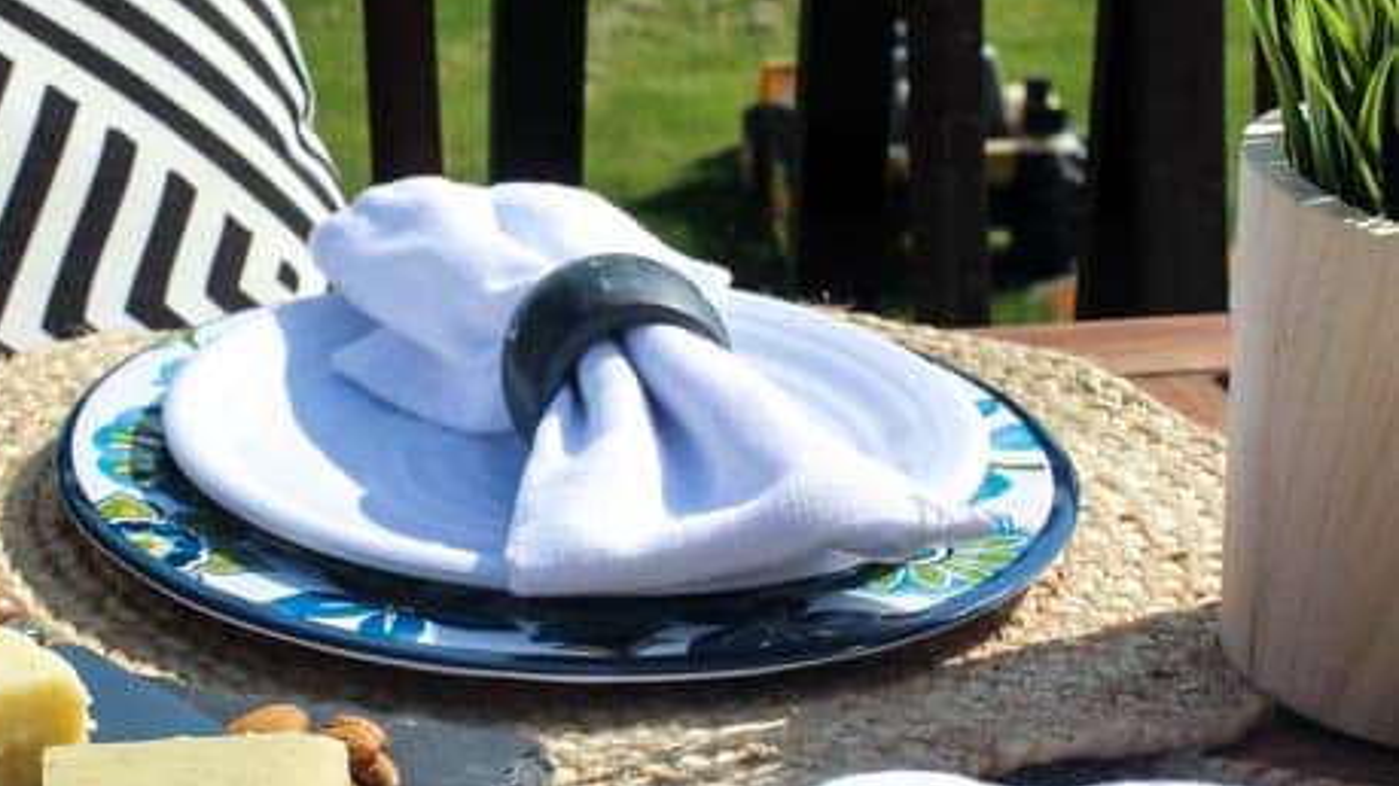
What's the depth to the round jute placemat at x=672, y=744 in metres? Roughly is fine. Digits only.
1.3
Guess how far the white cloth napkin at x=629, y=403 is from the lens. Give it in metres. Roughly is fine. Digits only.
1.4
